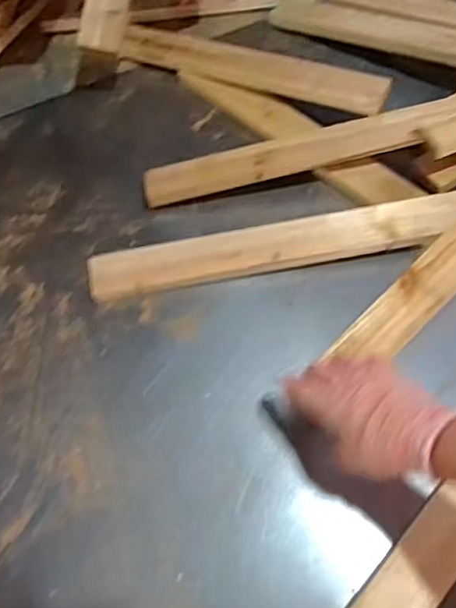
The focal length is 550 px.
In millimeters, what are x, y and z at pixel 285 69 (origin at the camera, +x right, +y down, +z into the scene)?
(89, -359, 859)

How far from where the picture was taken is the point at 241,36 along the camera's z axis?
3.263ft

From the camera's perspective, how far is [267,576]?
0.56m

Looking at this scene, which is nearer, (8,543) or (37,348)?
(8,543)

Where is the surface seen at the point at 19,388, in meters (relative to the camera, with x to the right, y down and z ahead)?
(-0.254, 0.104, 0.682)

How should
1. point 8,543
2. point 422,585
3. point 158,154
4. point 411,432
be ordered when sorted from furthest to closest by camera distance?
point 158,154
point 8,543
point 422,585
point 411,432

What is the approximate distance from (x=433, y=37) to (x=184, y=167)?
43.7 centimetres

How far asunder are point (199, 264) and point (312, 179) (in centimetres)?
22.3

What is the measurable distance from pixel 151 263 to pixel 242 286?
12.0cm

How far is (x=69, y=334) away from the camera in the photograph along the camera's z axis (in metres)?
0.71

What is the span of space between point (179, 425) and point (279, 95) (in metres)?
0.53

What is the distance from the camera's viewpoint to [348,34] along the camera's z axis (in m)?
0.91

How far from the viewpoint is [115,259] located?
724 millimetres

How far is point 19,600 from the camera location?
0.56m

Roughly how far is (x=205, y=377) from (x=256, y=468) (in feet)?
0.41

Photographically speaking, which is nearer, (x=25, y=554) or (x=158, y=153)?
(x=25, y=554)

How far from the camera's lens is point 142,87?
3.087 ft

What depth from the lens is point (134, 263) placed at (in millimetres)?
719

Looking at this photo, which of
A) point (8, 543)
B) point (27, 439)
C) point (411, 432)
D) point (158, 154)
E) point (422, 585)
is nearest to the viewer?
point (411, 432)

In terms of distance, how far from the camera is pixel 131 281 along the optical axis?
717mm

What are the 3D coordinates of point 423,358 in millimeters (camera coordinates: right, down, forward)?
(238, 66, 662)

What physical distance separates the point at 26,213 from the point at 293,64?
1.506 ft

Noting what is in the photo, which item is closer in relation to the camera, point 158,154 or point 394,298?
point 394,298
